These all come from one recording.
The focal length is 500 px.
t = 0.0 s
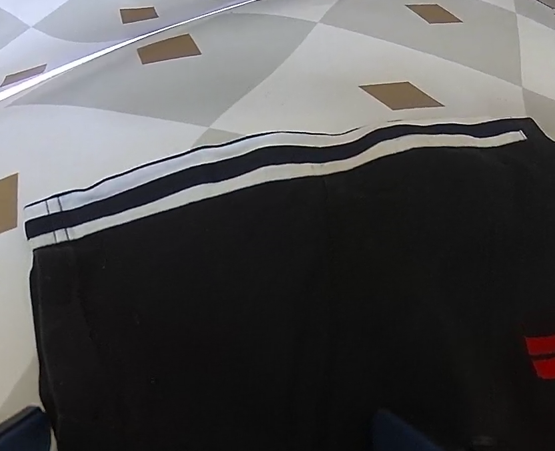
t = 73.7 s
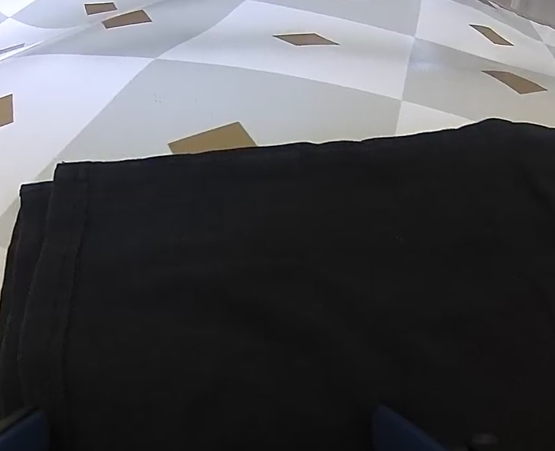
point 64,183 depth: 211 mm
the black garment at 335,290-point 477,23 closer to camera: the black garment at 335,290
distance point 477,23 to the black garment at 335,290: 499 mm
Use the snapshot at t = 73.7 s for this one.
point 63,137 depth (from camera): 272 mm
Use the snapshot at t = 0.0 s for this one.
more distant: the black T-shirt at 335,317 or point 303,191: point 303,191
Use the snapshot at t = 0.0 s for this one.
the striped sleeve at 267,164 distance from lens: 224 mm
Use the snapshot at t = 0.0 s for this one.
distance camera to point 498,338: 162 mm
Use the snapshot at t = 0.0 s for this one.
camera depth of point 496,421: 137 mm
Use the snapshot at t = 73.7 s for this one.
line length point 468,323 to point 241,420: 88 mm
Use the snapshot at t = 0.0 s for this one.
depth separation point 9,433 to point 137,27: 431 mm
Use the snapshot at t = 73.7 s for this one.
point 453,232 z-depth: 198 mm
